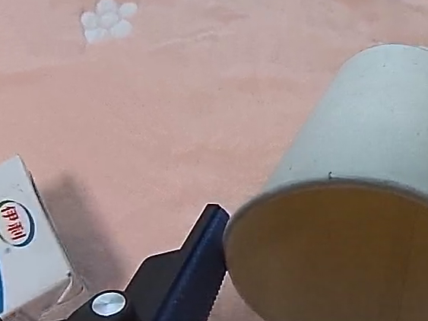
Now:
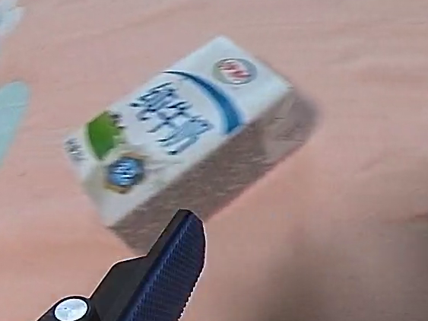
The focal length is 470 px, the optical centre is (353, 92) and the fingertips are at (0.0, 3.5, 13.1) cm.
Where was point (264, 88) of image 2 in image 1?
[37, 262]
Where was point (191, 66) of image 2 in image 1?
out of view
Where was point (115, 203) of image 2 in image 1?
out of view
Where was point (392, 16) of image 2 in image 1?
[263, 148]
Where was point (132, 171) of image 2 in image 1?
out of view
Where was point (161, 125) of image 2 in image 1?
out of view
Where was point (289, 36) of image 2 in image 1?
[126, 151]
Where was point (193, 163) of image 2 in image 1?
out of view
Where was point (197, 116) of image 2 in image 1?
out of view
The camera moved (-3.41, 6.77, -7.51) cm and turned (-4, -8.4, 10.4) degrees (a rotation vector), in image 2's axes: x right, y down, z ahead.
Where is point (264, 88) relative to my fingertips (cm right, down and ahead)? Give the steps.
Same point in image 1: (37, 262)
Lens distortion: too large to triangulate
Estimated depth ~ 21.9 cm
Right of the camera = (x - centre x) * depth / focal length = (264 - 353) * 21.9 / 470 = -4.1 cm
Down from the camera = (y - centre y) * depth / focal length = (88 - 92) * 21.9 / 470 = -0.2 cm
From the fingertips = (right, down, depth) - fingertips = (-4.1, -0.2, 21.9) - (0.0, 3.5, 13.1) = (-4.1, -3.7, 8.8) cm
Would closing now pinch that exact spot? no
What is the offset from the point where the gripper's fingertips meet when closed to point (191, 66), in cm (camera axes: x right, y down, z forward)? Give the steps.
Same point in image 1: out of view, so can't triangulate
Estimated depth ~ 23.1 cm
Right of the camera ~ -8.3 cm
Down from the camera ~ -1.3 cm
From the fingertips = (right, down, depth) - fingertips = (-8.3, -1.3, 23.1) - (0.0, 3.5, 13.1) = (-8.3, -4.8, 10.0) cm
Would closing now pinch that exact spot? no
